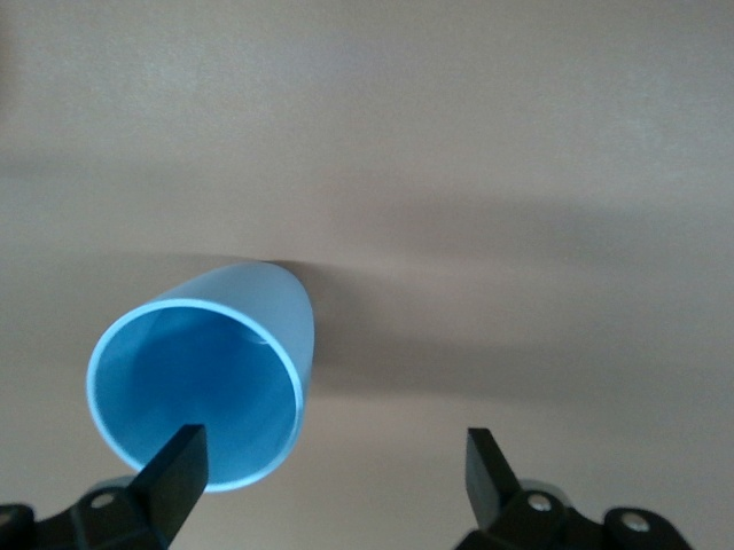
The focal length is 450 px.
Question: Describe the move, relative to the hand, that would put the fingertips at the sky-blue cup located at [215, 354]. Reply in plain English.
Answer: 0.071 m left, 0.009 m up and 0.076 m forward, gripper frame.

